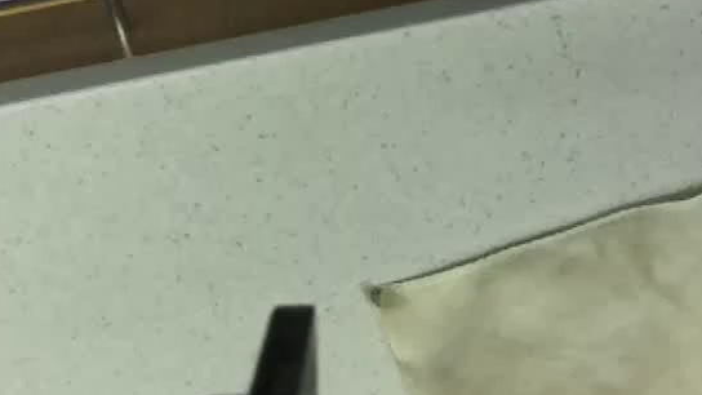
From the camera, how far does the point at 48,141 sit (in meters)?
0.381

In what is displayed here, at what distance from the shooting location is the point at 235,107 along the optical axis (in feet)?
1.243

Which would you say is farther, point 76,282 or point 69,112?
point 76,282

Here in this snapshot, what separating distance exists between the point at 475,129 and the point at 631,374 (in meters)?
0.160

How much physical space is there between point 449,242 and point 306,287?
6.7 centimetres

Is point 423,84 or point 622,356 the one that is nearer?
point 423,84

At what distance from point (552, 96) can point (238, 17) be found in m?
0.166

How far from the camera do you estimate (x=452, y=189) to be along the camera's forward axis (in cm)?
40.8

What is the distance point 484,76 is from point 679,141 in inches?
3.70

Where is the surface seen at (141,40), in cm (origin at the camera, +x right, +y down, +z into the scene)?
(-10.1, -7.6, 46.3)

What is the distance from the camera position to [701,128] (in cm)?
40.3

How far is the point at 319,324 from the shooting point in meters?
0.437

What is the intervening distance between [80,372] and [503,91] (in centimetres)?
23.0

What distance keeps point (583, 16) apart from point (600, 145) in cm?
5.9

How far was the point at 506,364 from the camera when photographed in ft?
1.490

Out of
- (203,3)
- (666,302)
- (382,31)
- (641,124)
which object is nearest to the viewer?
(382,31)

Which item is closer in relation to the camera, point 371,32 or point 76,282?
point 371,32

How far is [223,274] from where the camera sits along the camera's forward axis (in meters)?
0.417

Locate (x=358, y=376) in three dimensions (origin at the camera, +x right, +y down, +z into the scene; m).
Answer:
(0.004, 0.086, 0.453)

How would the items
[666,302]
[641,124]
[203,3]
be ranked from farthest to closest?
[203,3] → [666,302] → [641,124]

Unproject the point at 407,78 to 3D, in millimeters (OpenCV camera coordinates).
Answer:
(23, -48, 380)

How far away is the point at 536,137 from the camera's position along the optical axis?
39.9 cm

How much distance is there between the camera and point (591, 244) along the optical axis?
0.425 m
